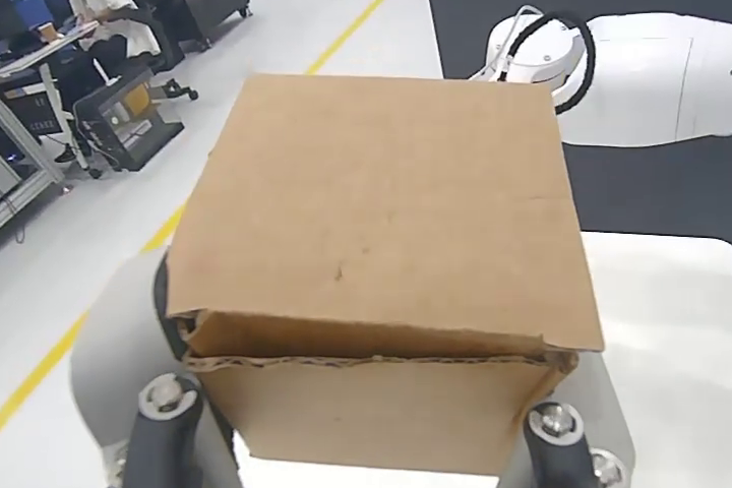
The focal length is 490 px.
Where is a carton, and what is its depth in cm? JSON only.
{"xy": [382, 261], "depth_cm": 9.1}
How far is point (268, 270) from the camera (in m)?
0.090
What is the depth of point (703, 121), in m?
0.376
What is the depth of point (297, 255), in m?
0.092
